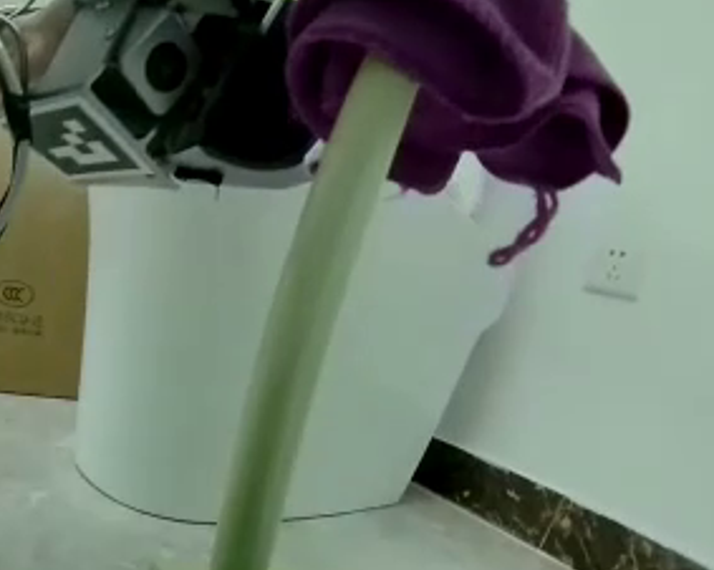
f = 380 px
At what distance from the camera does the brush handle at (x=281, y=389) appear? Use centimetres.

8.7 centimetres

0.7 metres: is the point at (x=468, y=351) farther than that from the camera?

no

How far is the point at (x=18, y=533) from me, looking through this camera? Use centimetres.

16.2 centimetres

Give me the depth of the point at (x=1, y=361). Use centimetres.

41.6 centimetres

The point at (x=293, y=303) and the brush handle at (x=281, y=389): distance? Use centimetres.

2.1 centimetres

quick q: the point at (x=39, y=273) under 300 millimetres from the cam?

no

